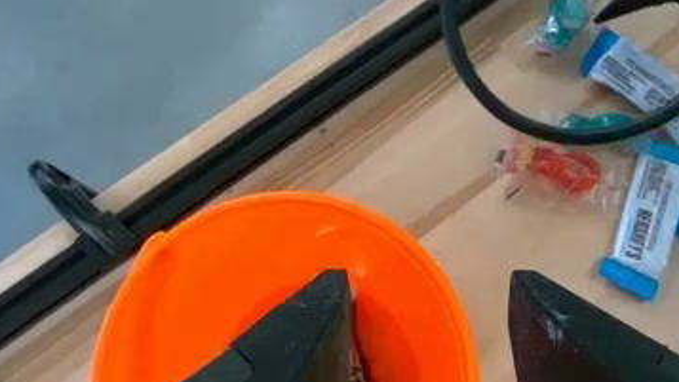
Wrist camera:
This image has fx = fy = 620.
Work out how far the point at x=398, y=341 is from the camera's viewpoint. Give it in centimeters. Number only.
25.6
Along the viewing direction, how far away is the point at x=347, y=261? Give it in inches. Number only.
10.3
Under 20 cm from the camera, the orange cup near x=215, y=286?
no
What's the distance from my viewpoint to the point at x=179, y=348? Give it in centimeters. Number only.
28.4
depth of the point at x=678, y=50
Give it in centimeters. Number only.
38.0
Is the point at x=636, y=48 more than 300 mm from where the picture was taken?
yes
